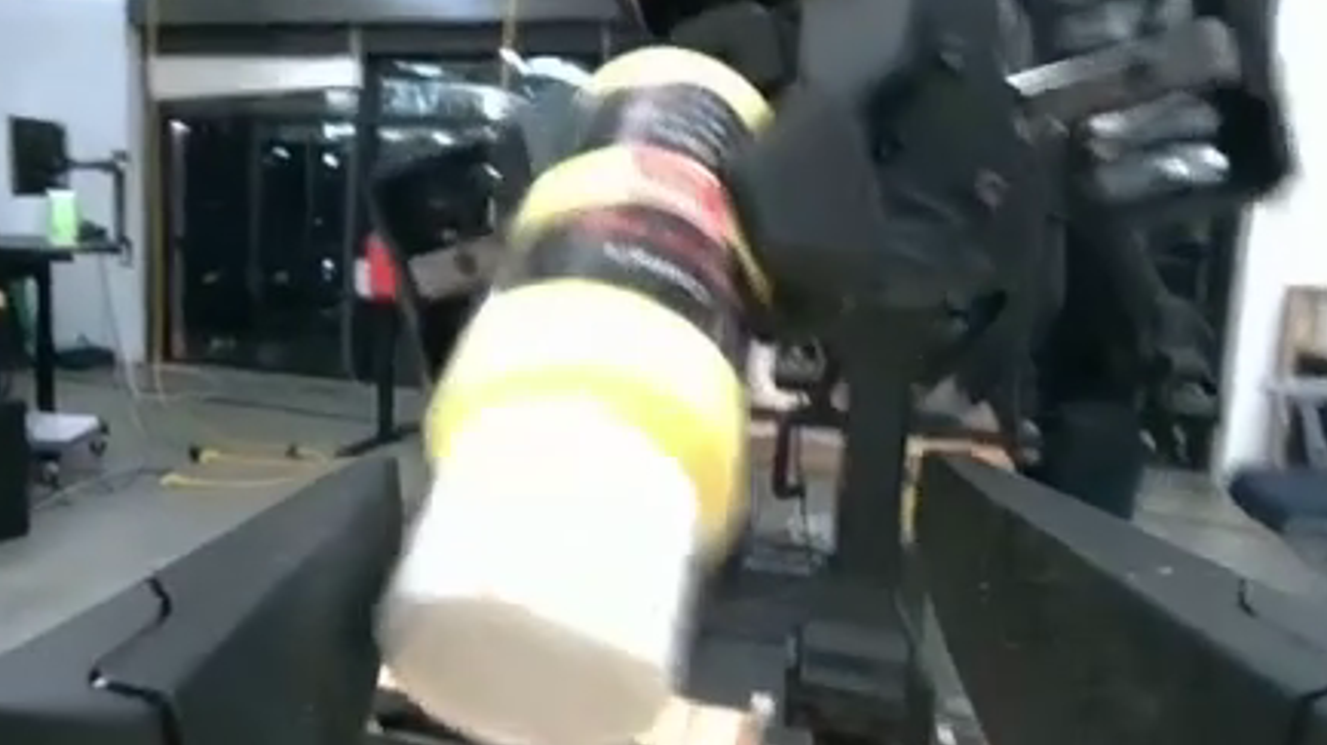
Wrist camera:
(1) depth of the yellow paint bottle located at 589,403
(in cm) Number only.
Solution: 9.5
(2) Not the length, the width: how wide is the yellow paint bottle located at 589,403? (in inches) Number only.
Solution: 1.3
